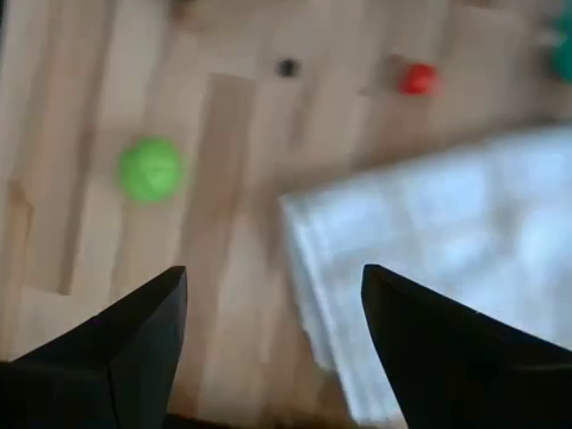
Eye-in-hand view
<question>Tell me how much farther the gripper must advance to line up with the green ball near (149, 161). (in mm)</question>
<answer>In the pointing direction, the distance still to close between the jaws and the green ball near (149, 161) is 191 mm.</answer>
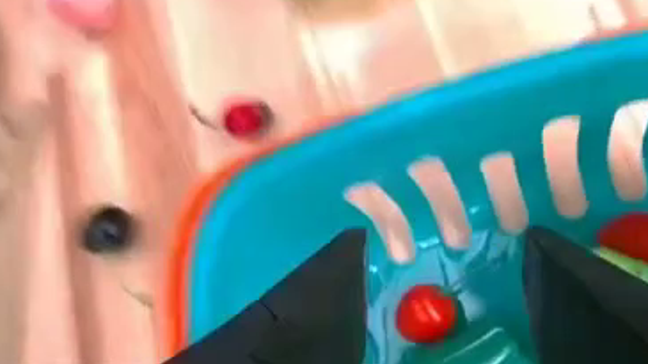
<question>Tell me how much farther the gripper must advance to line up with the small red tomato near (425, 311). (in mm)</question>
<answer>In the pointing direction, the distance still to close between the jaws and the small red tomato near (425, 311) is 111 mm.</answer>
